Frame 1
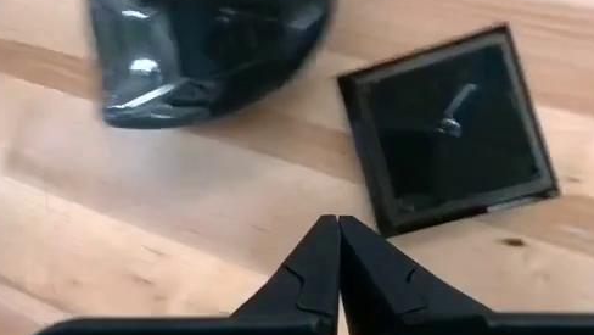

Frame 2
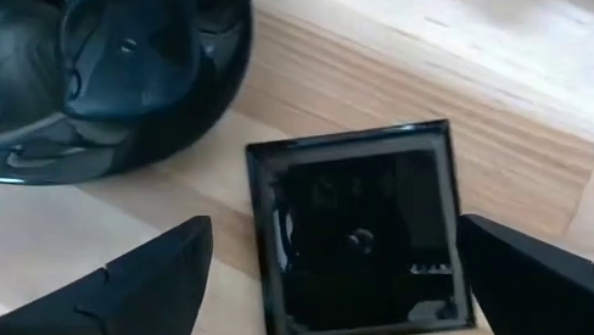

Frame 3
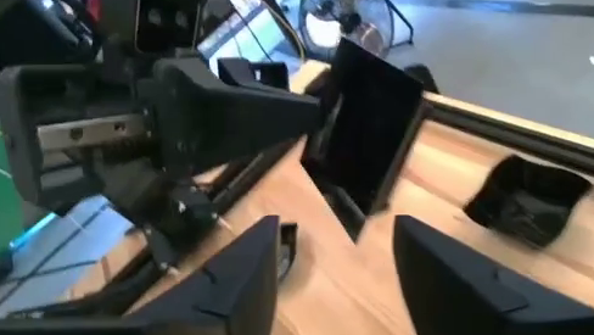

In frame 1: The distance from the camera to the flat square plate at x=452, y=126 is 138 millimeters.
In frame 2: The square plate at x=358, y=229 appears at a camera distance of 118 millimeters.
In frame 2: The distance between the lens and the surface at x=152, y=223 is 124 millimeters.
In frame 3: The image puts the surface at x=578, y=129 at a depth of 1354 millimeters.
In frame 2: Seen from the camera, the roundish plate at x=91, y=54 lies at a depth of 96 millimeters.
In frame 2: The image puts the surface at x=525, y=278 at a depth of 79 millimeters.
